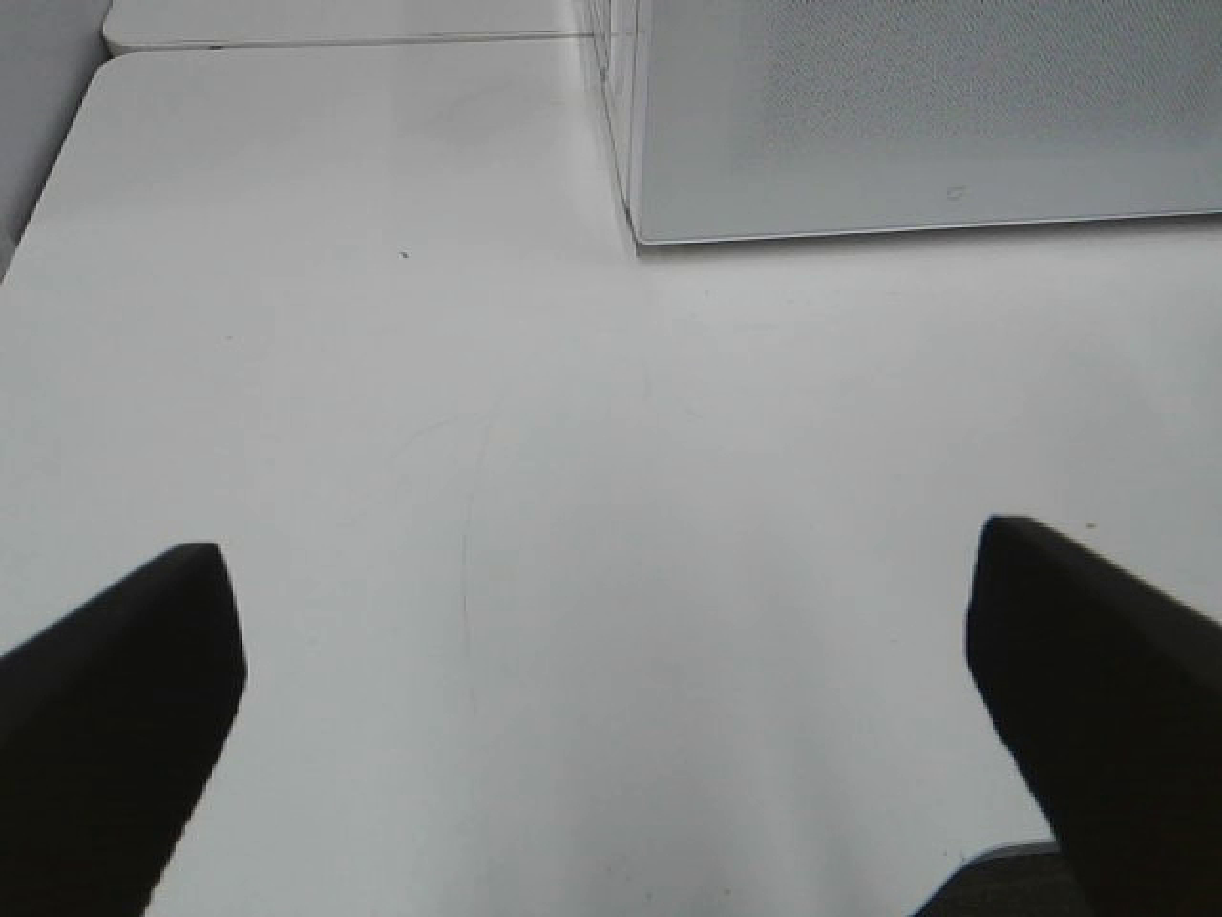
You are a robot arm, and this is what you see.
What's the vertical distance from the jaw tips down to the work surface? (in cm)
25

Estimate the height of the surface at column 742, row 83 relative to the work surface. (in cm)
11

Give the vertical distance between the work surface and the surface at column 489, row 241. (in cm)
0

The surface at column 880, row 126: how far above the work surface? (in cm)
8

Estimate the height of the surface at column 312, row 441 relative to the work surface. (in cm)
0

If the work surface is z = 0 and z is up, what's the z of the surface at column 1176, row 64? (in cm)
11

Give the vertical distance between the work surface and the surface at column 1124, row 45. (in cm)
12

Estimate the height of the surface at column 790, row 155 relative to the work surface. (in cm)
7

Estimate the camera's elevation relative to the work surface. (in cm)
36

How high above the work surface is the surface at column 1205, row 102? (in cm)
9

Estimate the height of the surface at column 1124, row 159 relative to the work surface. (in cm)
5

